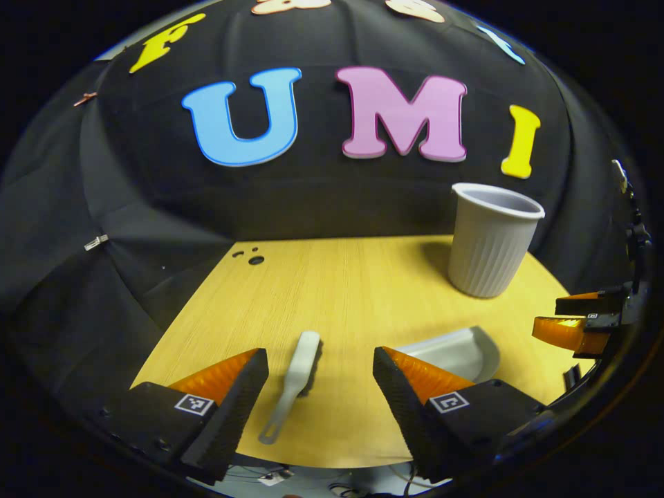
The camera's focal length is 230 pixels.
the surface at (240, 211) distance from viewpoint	62 centimeters.
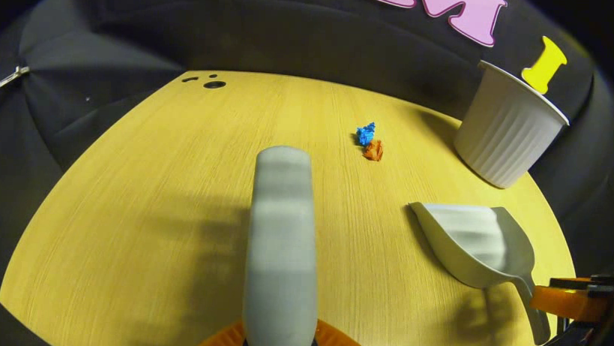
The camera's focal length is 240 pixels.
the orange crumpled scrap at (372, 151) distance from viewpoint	37 centimeters.
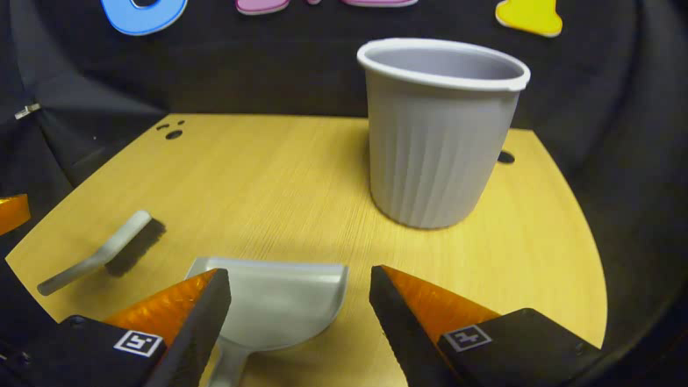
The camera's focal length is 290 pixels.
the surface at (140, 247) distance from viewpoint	34 centimeters.
